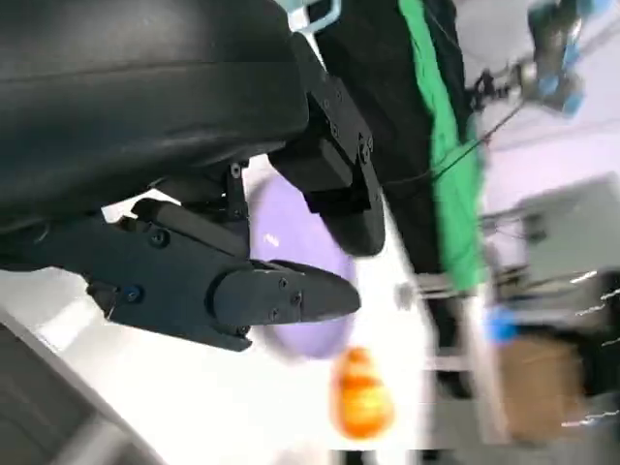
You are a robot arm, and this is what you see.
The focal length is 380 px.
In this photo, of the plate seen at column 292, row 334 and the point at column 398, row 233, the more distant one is the point at column 398, row 233.
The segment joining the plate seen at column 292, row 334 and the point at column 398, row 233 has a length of 0.655 m.
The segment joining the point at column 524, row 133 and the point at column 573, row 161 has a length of 0.279 m.
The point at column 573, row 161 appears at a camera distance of 1.939 m.
